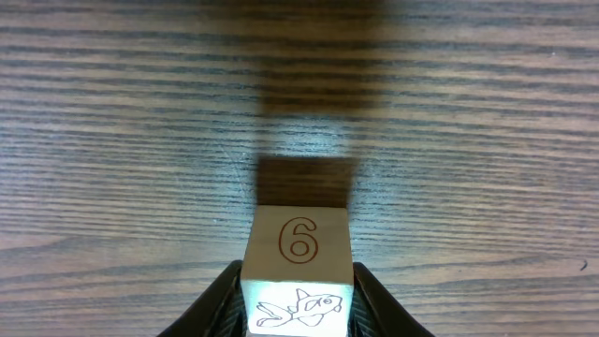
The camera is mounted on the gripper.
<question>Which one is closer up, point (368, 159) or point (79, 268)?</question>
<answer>point (368, 159)</answer>
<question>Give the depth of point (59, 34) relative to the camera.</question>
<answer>around 76 mm</answer>
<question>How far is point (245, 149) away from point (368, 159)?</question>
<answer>around 37 mm</answer>
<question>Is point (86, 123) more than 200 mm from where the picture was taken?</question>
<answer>nope</answer>
